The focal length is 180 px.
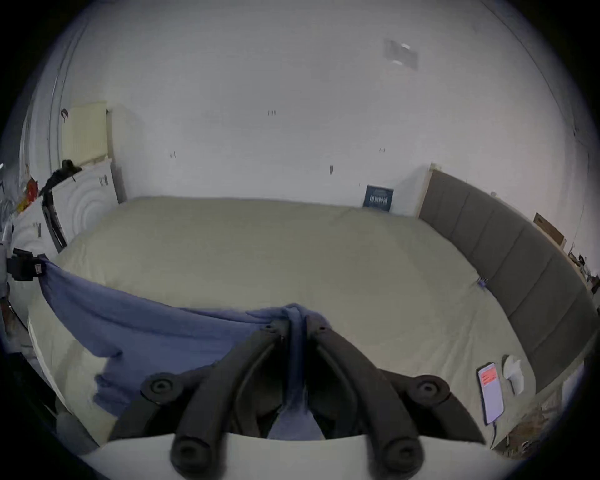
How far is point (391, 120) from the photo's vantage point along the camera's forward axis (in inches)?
28.75

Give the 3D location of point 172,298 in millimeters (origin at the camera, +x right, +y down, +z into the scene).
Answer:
(-307, 140, 341)

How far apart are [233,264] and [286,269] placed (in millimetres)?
149

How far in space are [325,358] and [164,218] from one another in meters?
0.911

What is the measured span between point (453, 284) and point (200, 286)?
0.738 meters

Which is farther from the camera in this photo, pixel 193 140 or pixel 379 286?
pixel 193 140

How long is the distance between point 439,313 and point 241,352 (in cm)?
49.6

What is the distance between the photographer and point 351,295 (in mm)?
411

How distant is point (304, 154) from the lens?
0.866m

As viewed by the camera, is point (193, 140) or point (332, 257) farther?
point (193, 140)

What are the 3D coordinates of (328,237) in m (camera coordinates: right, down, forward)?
(0.101, -0.010, 0.634)

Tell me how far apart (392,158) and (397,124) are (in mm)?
197

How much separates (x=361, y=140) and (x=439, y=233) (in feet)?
2.050

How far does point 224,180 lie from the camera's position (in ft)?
3.082

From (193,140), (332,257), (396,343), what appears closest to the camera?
(396,343)

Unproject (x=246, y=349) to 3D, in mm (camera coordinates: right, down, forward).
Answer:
(-25, 50, 69)

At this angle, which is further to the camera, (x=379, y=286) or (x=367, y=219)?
(x=367, y=219)

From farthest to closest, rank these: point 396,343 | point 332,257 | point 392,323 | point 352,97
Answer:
point 352,97 → point 332,257 → point 392,323 → point 396,343

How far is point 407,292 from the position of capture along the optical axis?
1.366 ft

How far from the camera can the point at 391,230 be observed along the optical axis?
720mm

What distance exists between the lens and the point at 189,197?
0.943m

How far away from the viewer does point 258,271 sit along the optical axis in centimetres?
45.9

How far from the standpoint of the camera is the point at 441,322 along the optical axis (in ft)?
1.047
